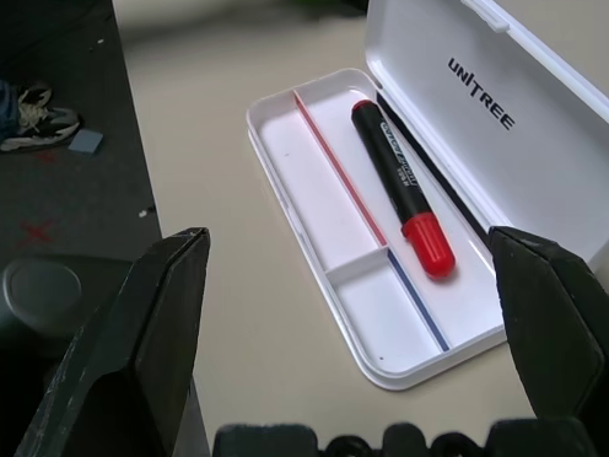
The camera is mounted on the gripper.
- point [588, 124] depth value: 6.8 inches
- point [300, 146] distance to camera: 11.8 inches
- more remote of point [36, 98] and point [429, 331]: Point [36, 98]
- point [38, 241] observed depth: 48.8 inches
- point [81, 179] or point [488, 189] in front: Point [488, 189]
